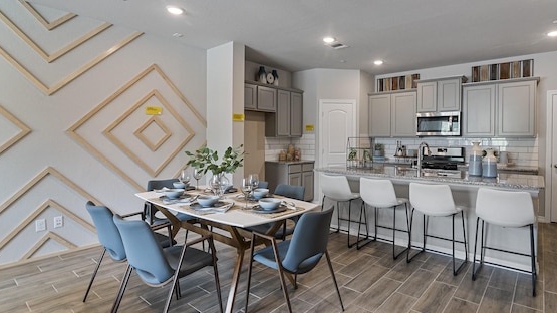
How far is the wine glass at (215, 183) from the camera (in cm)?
270.3
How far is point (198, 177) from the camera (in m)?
2.896
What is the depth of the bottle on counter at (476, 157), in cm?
341.8
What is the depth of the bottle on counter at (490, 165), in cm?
331.1
